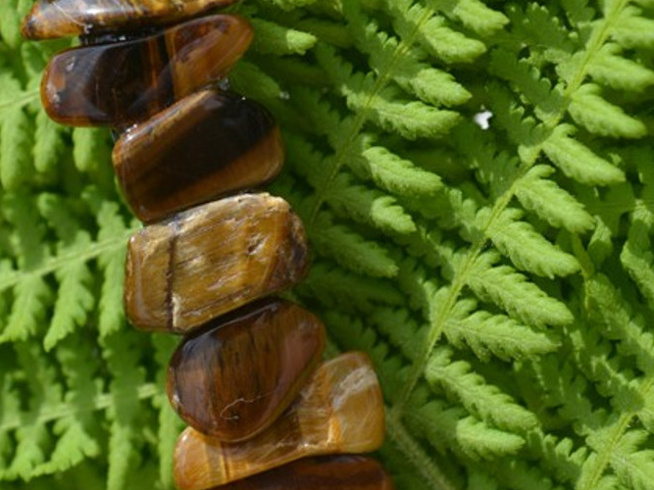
> How long is the banded brown stone at 139,72 please (meters)?
0.022 m
> Tell me how wide the banded brown stone at 139,72 is. (Unit: meters)
0.008 m
> How far is the banded brown stone at 139,72 from me, looking through this camera (meters)?
0.199 m
